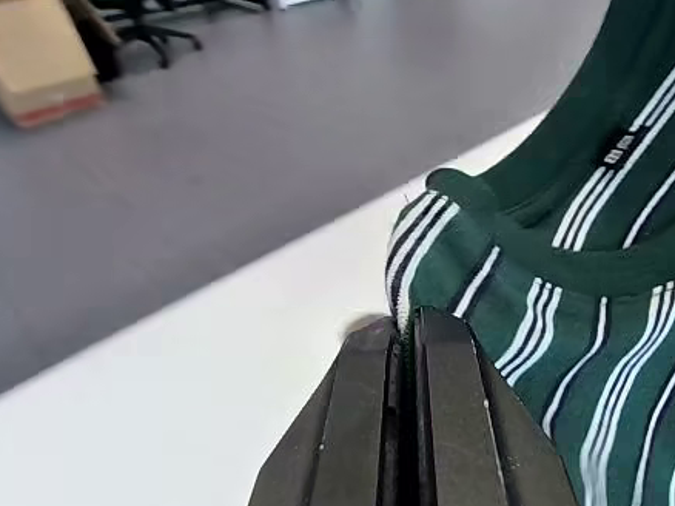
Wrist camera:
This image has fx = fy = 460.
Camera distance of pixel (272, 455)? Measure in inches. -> about 2.4 in
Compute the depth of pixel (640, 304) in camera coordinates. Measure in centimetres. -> about 12.1 cm
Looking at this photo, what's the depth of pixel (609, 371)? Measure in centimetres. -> about 12.0 cm
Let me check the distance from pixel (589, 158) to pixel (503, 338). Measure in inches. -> about 2.3 in
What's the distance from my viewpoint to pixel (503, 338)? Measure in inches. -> about 4.5 in
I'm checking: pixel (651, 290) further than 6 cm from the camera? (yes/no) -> yes
